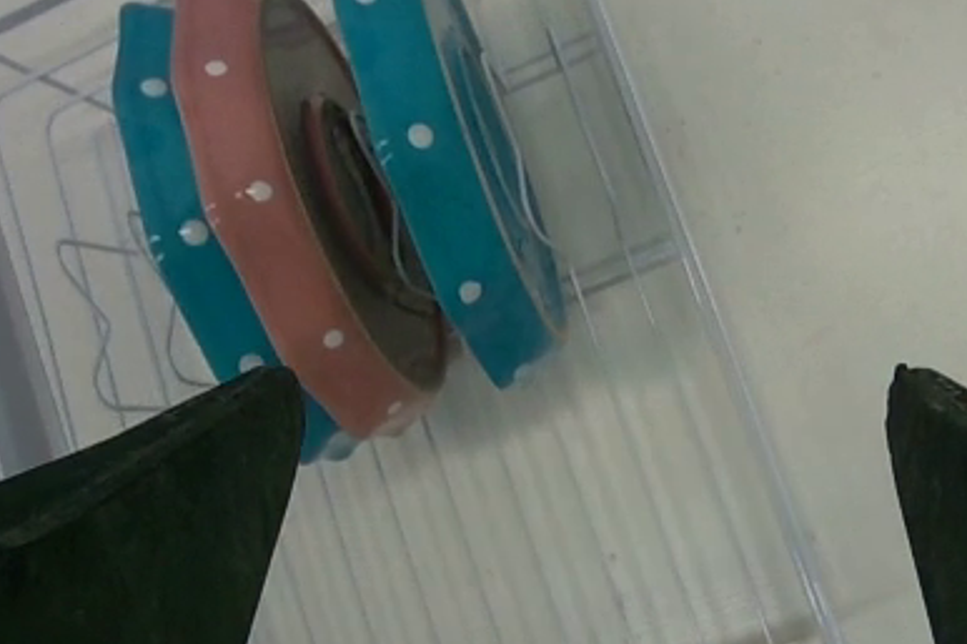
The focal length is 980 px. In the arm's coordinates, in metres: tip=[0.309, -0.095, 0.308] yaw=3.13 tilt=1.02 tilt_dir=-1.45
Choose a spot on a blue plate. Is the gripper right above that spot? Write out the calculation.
Blue plate: at (434, 116)
Spot straight below the gripper: (764, 394)
Gap right in the image ≈ -0.078 m
Gap up in the image ≈ 0.081 m
Image right, in the arm's axes = (cos(yaw), sin(yaw)) = (cos(3.13), sin(3.13)) = (-1.000, 0.012)
Image up, in the arm's axes = (-sin(yaw), cos(yaw)) = (-0.012, -1.000)
Move = gap right × image right + gap up × image up = -0.078 × (-1.000, 0.012) + 0.081 × (-0.012, -1.000) = (0.077, -0.082) m
Target = tip + move = (0.309, -0.095) + (0.077, -0.082) = (0.386, -0.177) m
Distance to move = √(0.077² + (-0.082)²) = 0.112 m
Lined up (within 0.02 m)? 0.112 ≥ 0.02, so no
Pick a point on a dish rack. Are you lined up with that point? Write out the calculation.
Dish rack: at (547, 642)
Spot straight below the gripper: (764, 394)
Gap right in the image ≈ -0.103 m
Gap up in the image ≈ -0.114 m
Image right, in the arm's axes = (cos(yaw), sin(yaw)) = (cos(3.13), sin(3.13)) = (-1.000, 0.012)
Image up, in the arm's axes = (-sin(yaw), cos(yaw)) = (-0.012, -1.000)
Move = gap right × image right + gap up × image up = -0.103 × (-1.000, 0.012) + (-0.114) × (-0.012, -1.000) = (0.104, 0.113) m
Target = tip + move = (0.309, -0.095) + (0.104, 0.113) = (0.413, 0.018) m
Distance to move = √(0.104² + 0.113²) = 0.154 m
Lined up (within 0.02 m)? 0.154 ≥ 0.02, so no
